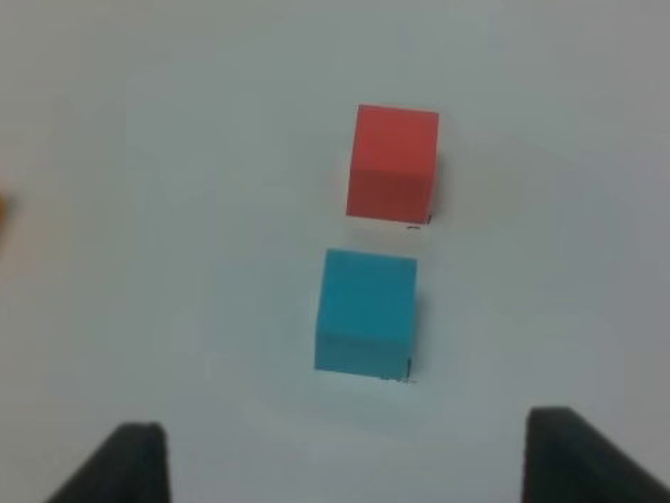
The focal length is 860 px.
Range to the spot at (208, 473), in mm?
366 mm.

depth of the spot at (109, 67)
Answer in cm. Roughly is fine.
49 cm.

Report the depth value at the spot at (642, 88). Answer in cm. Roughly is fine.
51 cm.

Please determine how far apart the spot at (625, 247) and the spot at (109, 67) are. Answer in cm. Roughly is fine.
30 cm.

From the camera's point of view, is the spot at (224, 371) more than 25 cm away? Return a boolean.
True

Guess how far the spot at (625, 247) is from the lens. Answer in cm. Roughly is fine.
44 cm.

